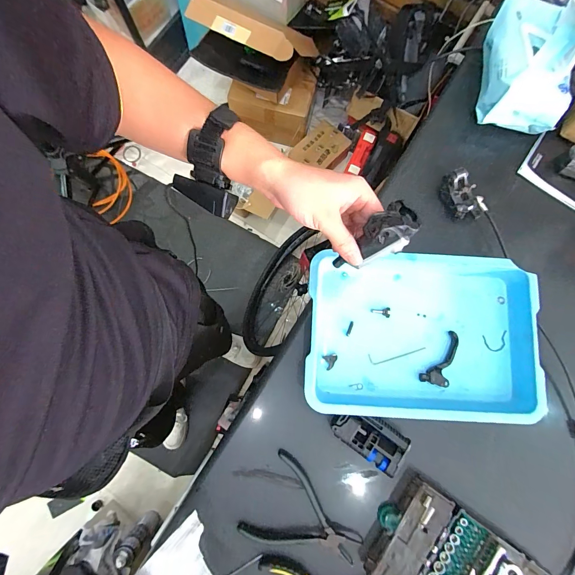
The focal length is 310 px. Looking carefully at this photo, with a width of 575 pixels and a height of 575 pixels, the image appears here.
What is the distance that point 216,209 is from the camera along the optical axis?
13.69 inches

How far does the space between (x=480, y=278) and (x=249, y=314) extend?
0.94 metres

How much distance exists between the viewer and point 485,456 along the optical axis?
0.45 metres

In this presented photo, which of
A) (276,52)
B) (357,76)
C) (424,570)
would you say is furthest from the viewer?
(357,76)

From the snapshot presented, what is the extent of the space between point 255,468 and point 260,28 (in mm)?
1276

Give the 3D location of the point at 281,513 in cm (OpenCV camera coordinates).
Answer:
(-0.8, 30.4, 42.0)

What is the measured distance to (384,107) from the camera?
1.22 metres

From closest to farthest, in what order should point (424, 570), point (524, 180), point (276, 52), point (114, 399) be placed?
point (114, 399) → point (424, 570) → point (524, 180) → point (276, 52)

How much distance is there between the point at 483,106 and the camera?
0.51m

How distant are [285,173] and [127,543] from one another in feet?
4.25

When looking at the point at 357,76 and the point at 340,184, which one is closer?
the point at 340,184

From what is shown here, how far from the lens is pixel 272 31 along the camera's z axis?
1031 mm

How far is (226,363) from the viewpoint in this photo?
1.30 m

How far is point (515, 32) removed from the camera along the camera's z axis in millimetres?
491

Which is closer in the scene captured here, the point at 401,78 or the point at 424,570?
the point at 424,570

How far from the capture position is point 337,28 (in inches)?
47.47

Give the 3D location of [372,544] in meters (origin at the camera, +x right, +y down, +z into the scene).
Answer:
(0.114, 0.346, 0.421)

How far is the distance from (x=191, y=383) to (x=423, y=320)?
1050 mm

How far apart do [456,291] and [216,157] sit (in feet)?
1.29

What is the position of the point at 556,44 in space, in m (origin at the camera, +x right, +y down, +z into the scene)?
(0.388, -0.350, 0.450)

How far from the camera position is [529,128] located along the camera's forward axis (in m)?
0.51

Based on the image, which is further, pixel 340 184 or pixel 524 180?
pixel 524 180

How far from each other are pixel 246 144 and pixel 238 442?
0.39 meters
